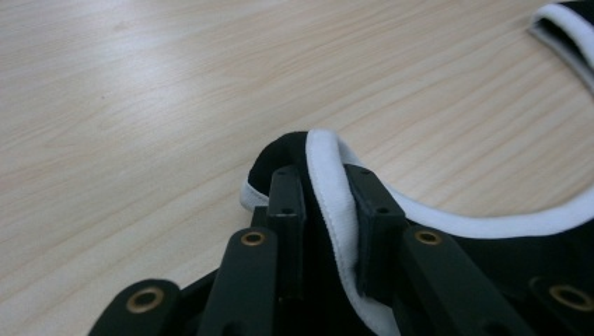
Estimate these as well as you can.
Operator: From the camera, how far is the spot at (30, 177) in centimetres? No need to be exact. Just the number.
Robot: 15
Operator: How far back from the lens is the spot at (360, 44) in centimetres? No need to be exact. Just the number.
Robot: 20
Operator: Does the spot at (495, 217) sit beyond the 6 cm mark from the camera?
Robot: Yes
Operator: Checking: how far is the spot at (579, 49) from my camera right now in centimetres? No need to be exact. Just the number.
Robot: 19
Operator: Would you say the spot at (562, 240) is behind the spot at (390, 206), depth-wise, from the camera's view?
Robot: Yes
Operator: How far does the camera sit from the spot at (95, 63) in centimetres? No need to be exact. Just the number.
Robot: 19
